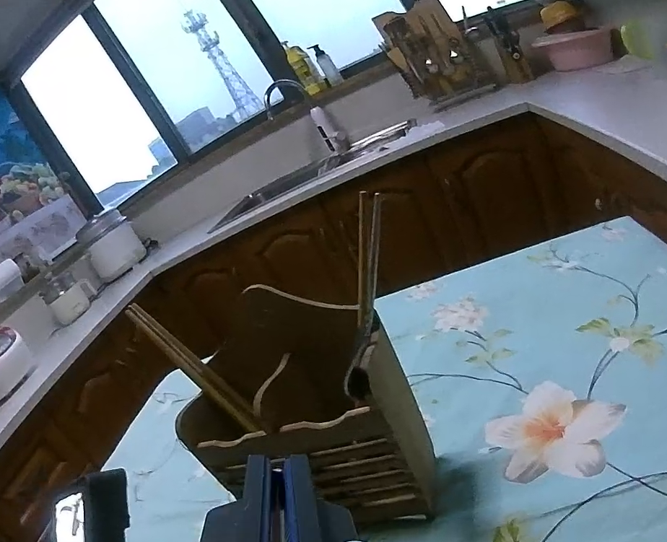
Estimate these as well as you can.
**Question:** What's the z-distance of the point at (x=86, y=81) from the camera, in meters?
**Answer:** 1.95 metres

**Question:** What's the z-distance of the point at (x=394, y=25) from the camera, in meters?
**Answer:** 1.41 metres

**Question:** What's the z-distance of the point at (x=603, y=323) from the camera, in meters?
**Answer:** 0.35 metres

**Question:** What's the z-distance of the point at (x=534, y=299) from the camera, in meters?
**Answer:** 0.44 metres

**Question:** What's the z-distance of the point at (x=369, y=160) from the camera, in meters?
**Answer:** 1.28 metres

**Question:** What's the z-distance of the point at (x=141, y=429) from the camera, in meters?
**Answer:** 0.59 metres

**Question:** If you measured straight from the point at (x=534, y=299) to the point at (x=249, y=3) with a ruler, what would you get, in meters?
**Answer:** 1.87 metres

